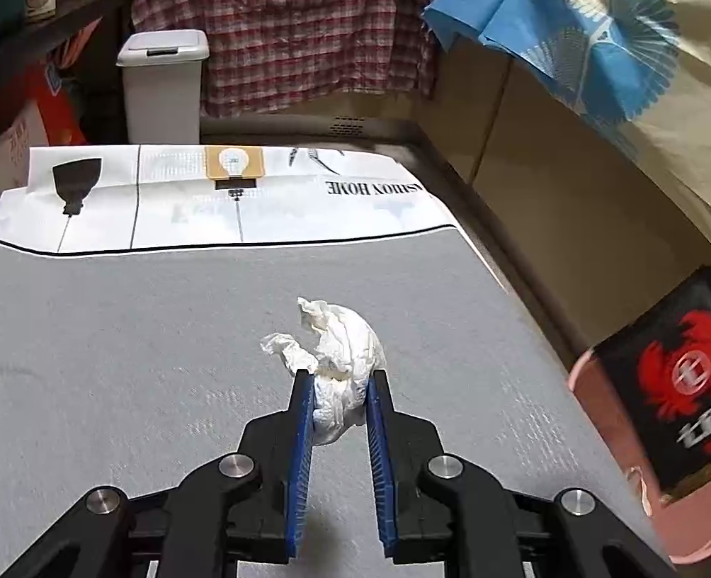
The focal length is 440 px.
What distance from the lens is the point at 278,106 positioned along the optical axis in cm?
108.4

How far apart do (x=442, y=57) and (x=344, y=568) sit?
1.162 meters

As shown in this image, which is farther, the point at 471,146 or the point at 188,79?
the point at 471,146

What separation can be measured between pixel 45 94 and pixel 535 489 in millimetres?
829

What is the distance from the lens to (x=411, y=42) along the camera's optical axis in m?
1.047

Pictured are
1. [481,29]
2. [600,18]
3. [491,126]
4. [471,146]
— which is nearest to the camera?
[600,18]

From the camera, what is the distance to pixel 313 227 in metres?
0.392

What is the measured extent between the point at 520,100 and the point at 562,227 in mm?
276

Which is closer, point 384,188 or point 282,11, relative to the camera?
point 384,188

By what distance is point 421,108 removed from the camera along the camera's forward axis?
118.6 cm

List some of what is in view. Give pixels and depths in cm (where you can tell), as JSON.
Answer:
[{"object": "white lidded bin", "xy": [163, 86], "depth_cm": 77.3}, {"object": "grey mat", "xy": [95, 380], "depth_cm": 23.5}, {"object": "crumpled white tissue", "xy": [343, 358], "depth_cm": 12.7}, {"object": "pink basin", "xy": [704, 521]}]

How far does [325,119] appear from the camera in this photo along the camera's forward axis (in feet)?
3.967

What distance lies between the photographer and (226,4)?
2.816 ft

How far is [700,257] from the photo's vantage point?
0.447m

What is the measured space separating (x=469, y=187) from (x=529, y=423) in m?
0.858

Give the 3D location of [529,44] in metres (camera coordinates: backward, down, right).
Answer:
(-0.646, -0.431, 0.314)

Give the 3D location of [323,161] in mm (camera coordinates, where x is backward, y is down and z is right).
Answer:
(-445, -134, -33)

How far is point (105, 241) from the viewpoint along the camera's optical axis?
0.328m
